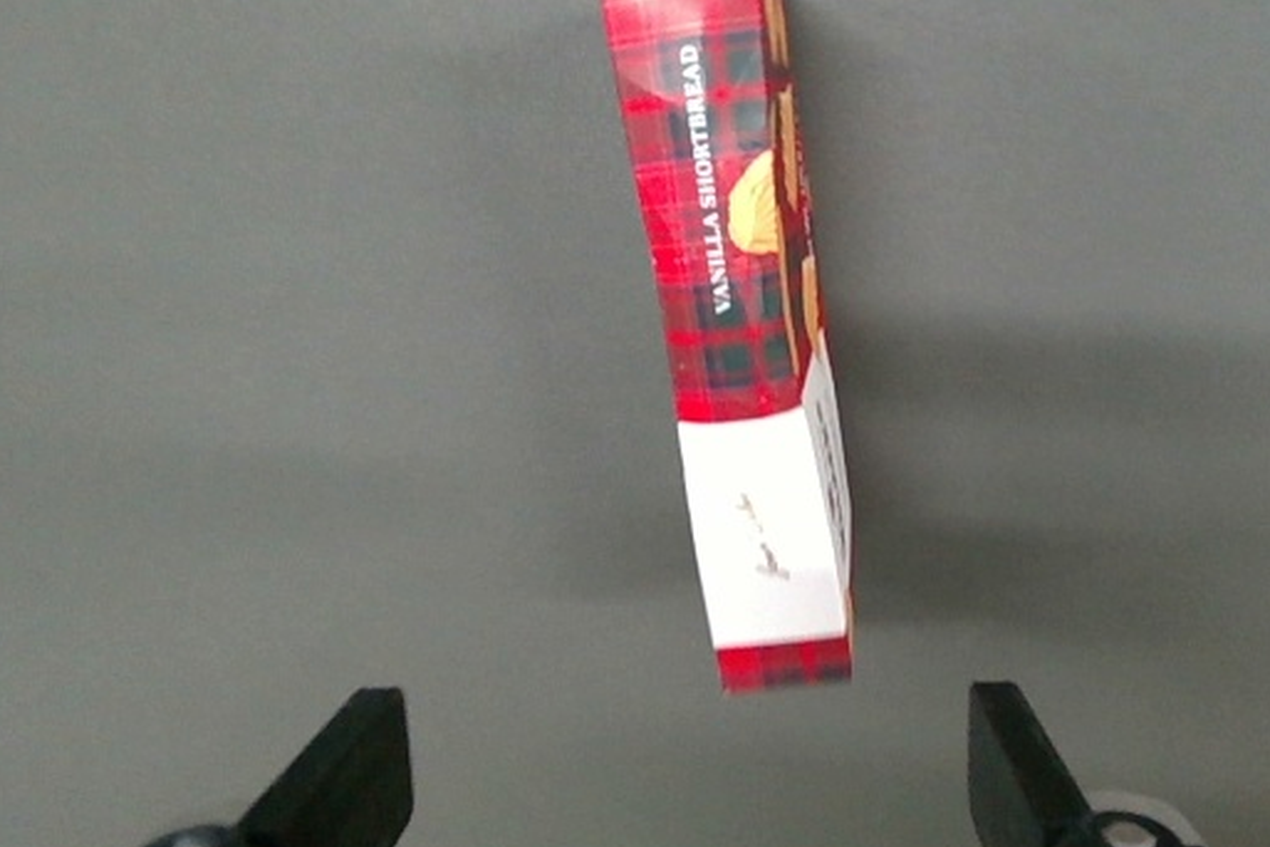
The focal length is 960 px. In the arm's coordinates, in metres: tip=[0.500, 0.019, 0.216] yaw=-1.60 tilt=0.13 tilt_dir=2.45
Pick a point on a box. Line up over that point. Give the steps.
Box: pixel (699, 35)
Going straight down, the gripper lands at: (739, 460)
Offset right in the picture ~ -0.008 m
Offset up in the picture ~ 0.114 m
Picture right, in the arm's axes = (cos(yaw), sin(yaw)) = (cos(-1.60), sin(-1.60)) = (-0.029, -1.000)
Picture up, in the arm's axes = (-sin(yaw), cos(yaw)) = (1.000, -0.029)
Move = offset right * picture right + offset up * picture up = -0.008 * (-0.029, -1.000) + 0.114 * (1.000, -0.029) = (0.114, 0.005) m
Target = tip + move = (0.500, 0.019) + (0.114, 0.005) = (0.614, 0.024) m
Distance to move = sqrt(0.114**2 + 0.005**2) = 0.114 m
Lined up already (within 0.02 m)? 0.114 >= 0.02, so no
